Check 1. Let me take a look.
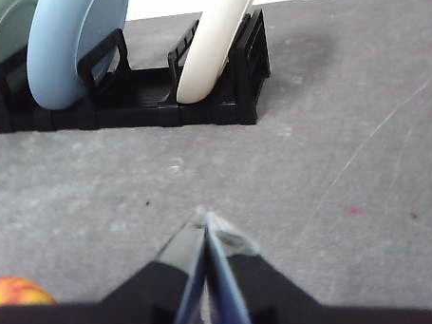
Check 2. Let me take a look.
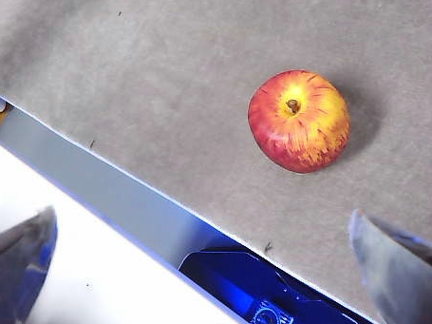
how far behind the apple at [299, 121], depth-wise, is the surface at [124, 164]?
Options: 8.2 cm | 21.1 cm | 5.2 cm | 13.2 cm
13.2 cm
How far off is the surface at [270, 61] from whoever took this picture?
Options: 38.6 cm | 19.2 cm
38.6 cm
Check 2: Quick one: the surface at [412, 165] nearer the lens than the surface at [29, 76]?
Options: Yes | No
Yes
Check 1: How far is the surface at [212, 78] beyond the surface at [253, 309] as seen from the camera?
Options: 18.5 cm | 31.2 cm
31.2 cm
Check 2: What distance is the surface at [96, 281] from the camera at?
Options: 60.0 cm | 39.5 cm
39.5 cm
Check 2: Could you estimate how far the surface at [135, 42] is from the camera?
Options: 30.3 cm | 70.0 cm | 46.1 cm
46.1 cm
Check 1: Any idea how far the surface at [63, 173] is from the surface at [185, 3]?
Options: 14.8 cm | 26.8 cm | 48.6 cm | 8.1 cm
48.6 cm
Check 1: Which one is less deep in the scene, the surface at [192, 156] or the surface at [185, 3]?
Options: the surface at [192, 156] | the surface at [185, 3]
the surface at [192, 156]
